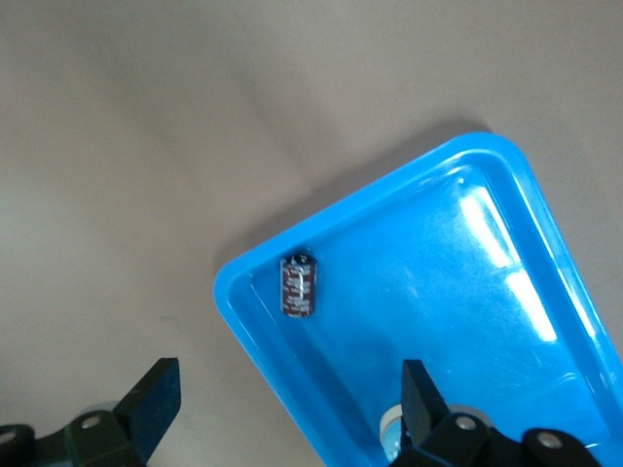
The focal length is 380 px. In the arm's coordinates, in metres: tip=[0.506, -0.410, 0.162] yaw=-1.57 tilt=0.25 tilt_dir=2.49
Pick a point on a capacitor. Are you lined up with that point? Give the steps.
Capacitor: pixel (297, 282)
Going straight down, the gripper lands at: (331, 256)
Error right in the picture ≈ -0.025 m
Error up in the picture ≈ -0.014 m
Picture right, in the arm's axes = (cos(yaw), sin(yaw)) = (cos(-1.57), sin(-1.57)) = (0.001, -1.000)
Picture up, in the arm's axes = (-sin(yaw), cos(yaw)) = (1.000, 0.001)
Move = error right · picture right + error up · picture up = -0.025 · (0.001, -1.000) + (-0.014) · (1.000, 0.001) = (-0.014, 0.025) m
Goal = tip + move = (0.506, -0.410) + (-0.014, 0.025) = (0.492, -0.385) m
Distance to move = √((-0.014)² + 0.025²) = 0.029 m
Lined up (within 0.02 m)? 0.029 ≥ 0.02, so no
